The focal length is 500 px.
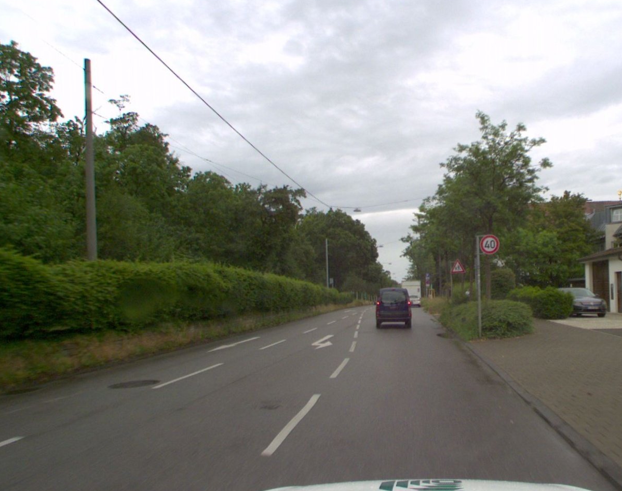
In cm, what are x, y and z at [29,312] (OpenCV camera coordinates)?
(-554, 142, 1160)

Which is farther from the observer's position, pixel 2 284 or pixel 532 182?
pixel 532 182

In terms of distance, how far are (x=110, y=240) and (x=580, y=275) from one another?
103 feet

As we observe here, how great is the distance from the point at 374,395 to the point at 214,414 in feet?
7.31

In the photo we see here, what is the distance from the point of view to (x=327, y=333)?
65.2ft

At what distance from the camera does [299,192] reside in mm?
62581

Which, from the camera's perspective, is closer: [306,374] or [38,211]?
[306,374]

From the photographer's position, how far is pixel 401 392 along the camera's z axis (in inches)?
290

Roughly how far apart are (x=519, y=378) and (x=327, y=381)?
3313 mm

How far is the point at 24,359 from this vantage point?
11623 millimetres

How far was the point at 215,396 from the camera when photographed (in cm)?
805

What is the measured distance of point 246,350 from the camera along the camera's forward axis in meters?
14.4

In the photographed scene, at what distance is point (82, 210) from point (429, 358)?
72.6 ft

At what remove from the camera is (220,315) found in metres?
22.3

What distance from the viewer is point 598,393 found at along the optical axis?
19.6ft

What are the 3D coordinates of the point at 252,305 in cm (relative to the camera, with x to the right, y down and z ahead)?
(-266, 301, 2615)

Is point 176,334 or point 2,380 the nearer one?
point 2,380

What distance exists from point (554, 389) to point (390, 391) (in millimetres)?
2478

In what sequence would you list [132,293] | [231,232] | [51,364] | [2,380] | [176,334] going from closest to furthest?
[2,380] → [51,364] → [132,293] → [176,334] → [231,232]

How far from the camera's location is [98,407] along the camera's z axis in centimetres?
774

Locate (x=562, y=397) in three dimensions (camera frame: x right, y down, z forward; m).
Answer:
(3.34, 1.99, 6.05)

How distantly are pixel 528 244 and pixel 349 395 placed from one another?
32783 millimetres

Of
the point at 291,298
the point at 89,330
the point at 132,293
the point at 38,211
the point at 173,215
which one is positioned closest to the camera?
the point at 89,330
